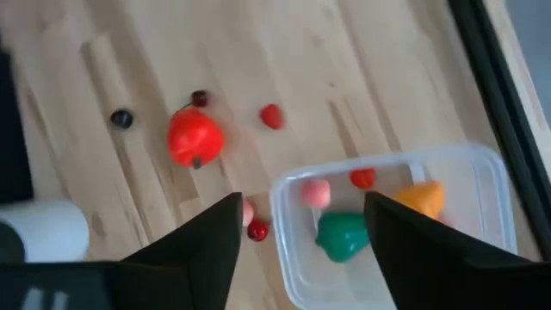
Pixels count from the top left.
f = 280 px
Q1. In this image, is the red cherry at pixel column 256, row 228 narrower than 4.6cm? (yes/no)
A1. Yes

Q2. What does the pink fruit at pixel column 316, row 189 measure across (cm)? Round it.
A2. 3cm

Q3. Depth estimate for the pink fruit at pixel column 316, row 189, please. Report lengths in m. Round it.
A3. 0.28m

